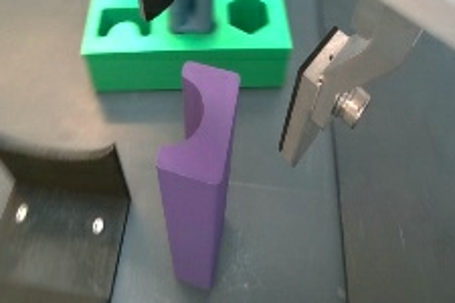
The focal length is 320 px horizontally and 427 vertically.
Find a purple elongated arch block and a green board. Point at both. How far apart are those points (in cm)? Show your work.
Purple elongated arch block: pixel (193, 172), depth ≈ 16.1 cm
Green board: pixel (122, 51), depth ≈ 34.1 cm
Difference in the image plane ≈ 11.4 cm
Depth difference = 34.1 - 16.1 = 18.0 cm
Straight-line distance = sqrt(difference in the image plane^2 + depth difference^2) = sqrt(11.4^2 + 18.0^2) = 21.3 cm
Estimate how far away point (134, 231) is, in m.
0.30
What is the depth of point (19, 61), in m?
0.40
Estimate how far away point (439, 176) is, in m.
0.25
